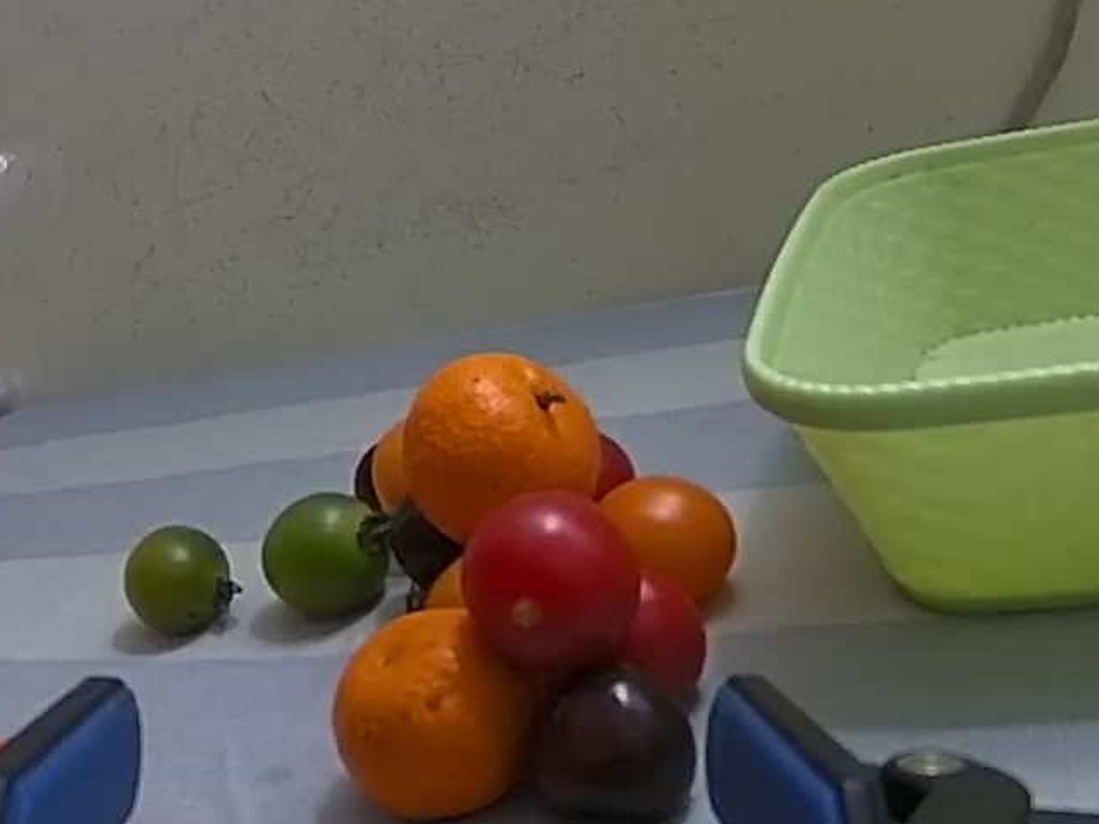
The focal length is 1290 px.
depth from camera, the light green tray at x=948, y=308 vs the red fruit at x=547, y=580: farther
Left/right direction to push the light green tray at x=948, y=308 to the red fruit at x=547, y=580: left.
The red fruit at x=547, y=580 is the target; the vertical direction the light green tray at x=948, y=308 needs to travel in the image is down.
